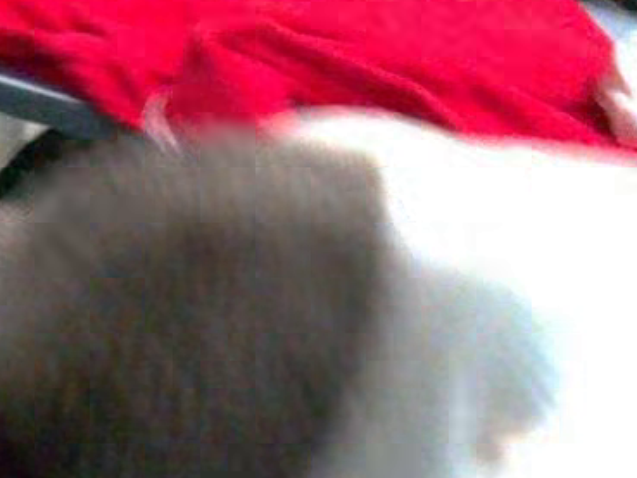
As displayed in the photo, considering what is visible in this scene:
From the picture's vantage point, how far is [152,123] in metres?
0.30

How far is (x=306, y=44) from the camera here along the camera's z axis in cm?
34.5

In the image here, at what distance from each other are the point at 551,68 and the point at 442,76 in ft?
0.43

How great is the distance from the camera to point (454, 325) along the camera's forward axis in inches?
2.54

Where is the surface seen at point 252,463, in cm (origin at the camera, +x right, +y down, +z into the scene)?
(-0.6, 2.0, 6.1)

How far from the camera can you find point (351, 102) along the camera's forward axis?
348 mm

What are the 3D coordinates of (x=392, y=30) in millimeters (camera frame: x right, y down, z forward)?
(48, -138, 482)

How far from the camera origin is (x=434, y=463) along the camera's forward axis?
0.06 meters

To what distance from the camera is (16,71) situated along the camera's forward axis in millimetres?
325

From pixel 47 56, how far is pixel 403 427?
11.83 inches

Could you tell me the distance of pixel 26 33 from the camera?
307 mm

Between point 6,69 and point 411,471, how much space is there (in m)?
0.32

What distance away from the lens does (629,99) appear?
1.292 ft

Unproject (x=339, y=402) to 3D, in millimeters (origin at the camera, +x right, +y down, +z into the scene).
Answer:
(2, 15, 63)

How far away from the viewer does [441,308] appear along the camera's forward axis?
0.06 meters
